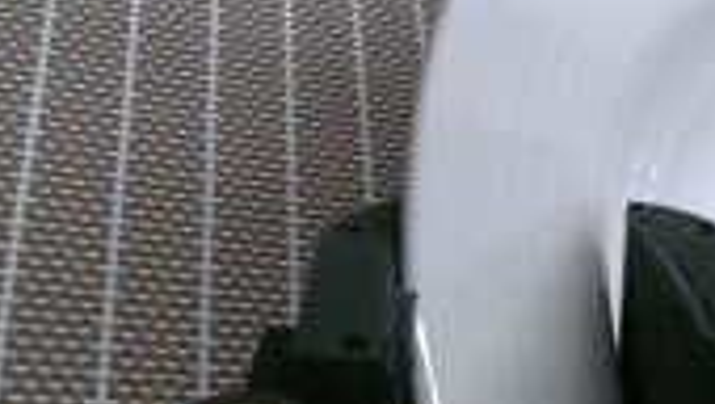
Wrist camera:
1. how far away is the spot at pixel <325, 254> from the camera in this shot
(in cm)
9.1 cm
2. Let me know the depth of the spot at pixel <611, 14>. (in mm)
119 mm
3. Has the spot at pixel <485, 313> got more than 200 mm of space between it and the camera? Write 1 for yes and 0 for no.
0
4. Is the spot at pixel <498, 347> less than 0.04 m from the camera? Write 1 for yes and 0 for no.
0
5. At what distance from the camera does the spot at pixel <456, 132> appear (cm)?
9.7 cm
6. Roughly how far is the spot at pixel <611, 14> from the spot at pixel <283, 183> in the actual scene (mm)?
56 mm
